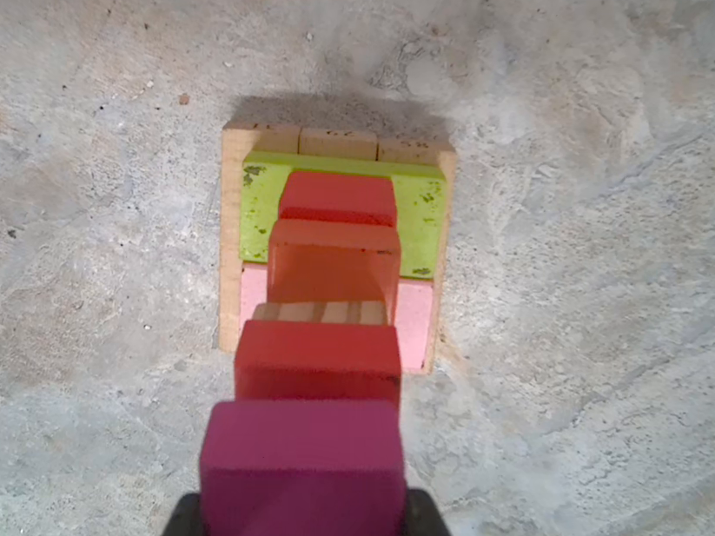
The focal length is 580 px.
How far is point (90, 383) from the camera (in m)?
0.231
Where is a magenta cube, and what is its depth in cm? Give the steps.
Pixel: (300, 465)
Opposite edges: (201, 516), (402, 516)
Span in the image = 402 - 201 = 201 px
Real span: about 2.9 cm
Distance from the camera = focal length * real span / span in the image = 580 * 2.9 / 201 = 8.4 cm
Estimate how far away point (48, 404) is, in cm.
23.6
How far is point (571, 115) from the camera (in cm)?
19.1
